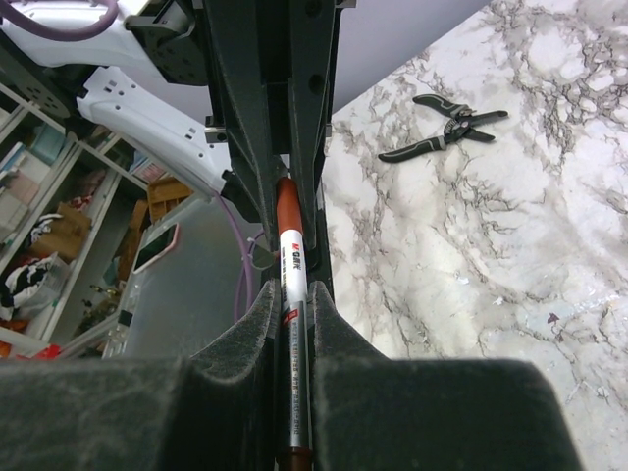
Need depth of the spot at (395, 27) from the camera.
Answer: 65.8cm
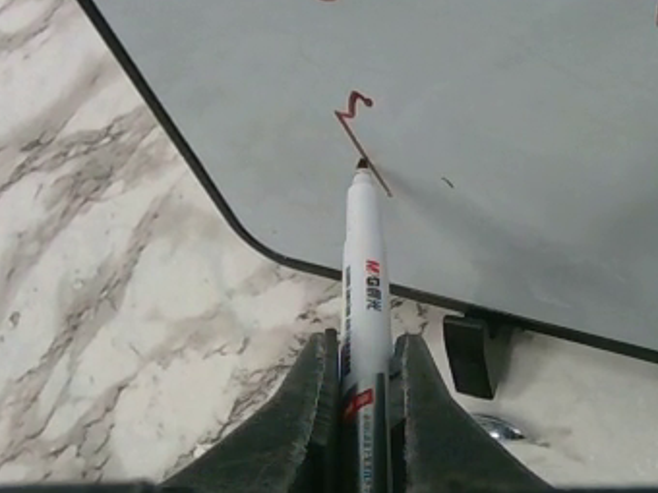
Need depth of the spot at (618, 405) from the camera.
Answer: 22.1cm
